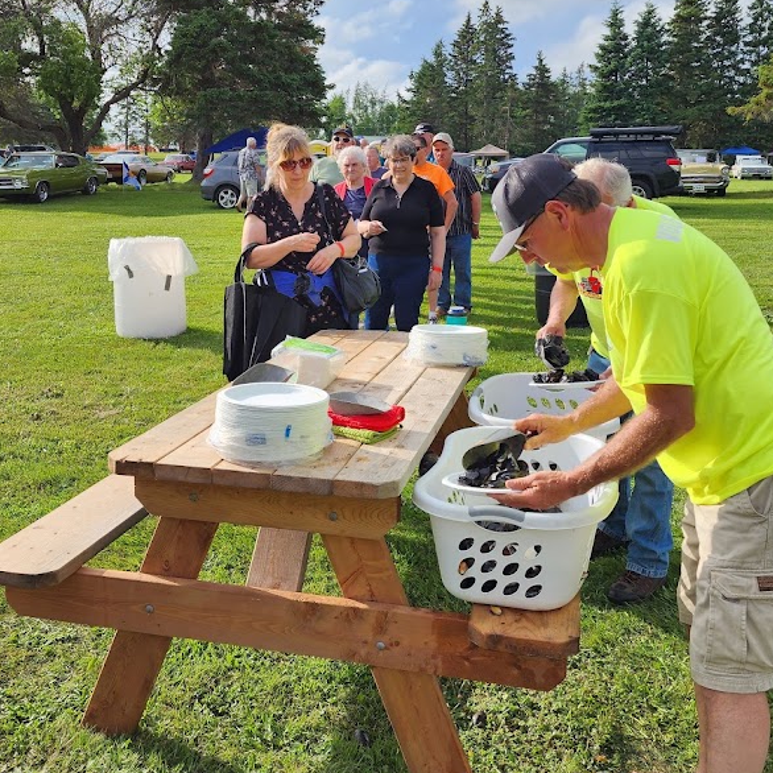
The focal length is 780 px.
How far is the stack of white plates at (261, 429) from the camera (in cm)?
215.0
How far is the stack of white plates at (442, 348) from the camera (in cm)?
350.2
